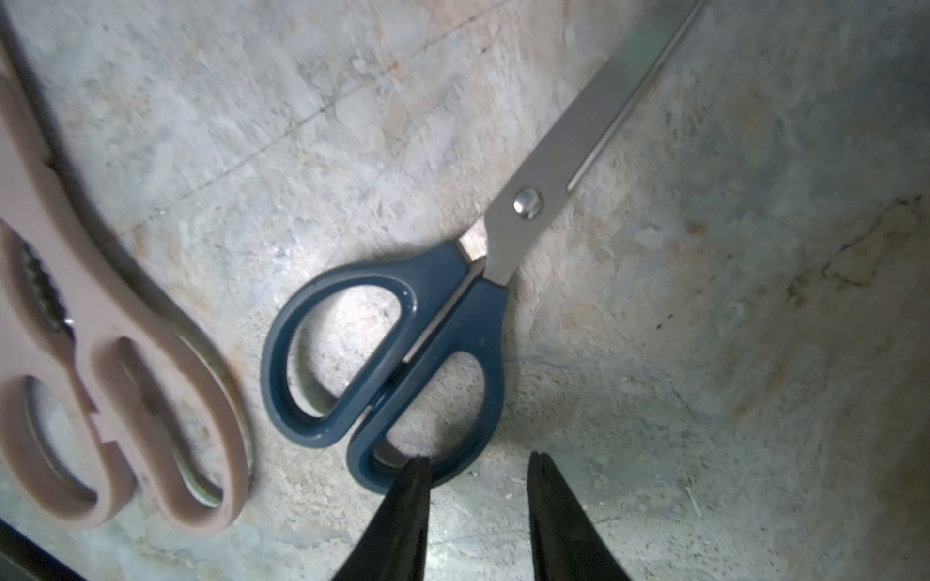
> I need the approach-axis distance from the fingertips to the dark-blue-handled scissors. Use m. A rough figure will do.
0.02 meters
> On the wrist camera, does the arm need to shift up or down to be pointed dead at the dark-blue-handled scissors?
up
